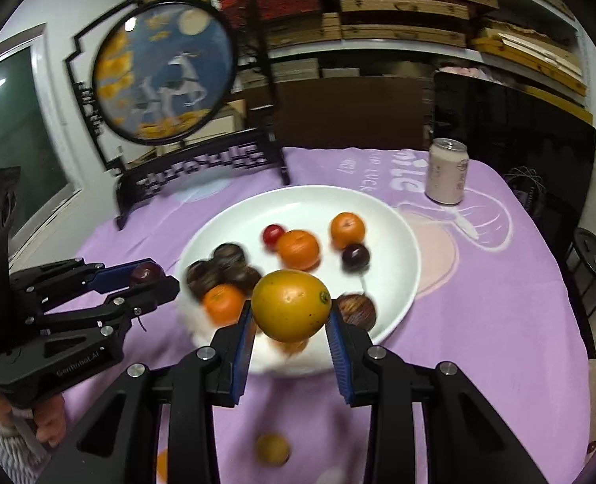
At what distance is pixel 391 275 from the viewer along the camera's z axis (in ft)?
0.735

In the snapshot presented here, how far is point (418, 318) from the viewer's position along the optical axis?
194 mm

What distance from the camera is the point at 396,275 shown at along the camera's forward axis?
0.219 meters

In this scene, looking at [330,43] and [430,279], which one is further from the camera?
[330,43]

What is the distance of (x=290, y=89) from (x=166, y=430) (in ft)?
3.864

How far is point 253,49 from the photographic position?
1.048 ft

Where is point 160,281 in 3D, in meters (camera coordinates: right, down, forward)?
(-0.090, 0.026, 0.140)

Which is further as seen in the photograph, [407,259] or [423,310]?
[407,259]

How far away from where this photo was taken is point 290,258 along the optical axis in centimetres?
24.0

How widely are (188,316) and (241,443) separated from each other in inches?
4.84

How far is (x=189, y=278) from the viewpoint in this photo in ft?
0.723

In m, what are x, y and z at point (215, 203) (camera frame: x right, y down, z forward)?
(-0.148, -0.069, 0.417)

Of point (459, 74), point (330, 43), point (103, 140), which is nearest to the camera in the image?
point (459, 74)

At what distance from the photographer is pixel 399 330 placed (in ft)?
0.623

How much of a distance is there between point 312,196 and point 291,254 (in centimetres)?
12.2

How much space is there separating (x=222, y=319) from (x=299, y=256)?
0.310ft

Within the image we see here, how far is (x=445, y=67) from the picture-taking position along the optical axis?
69.7 cm

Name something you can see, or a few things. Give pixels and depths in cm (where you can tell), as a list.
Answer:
- orange fruit [162, 464]
- yellow-orange fruit [291, 306]: 9.7 cm
- small yellow fruit [272, 448]: 11.9 cm
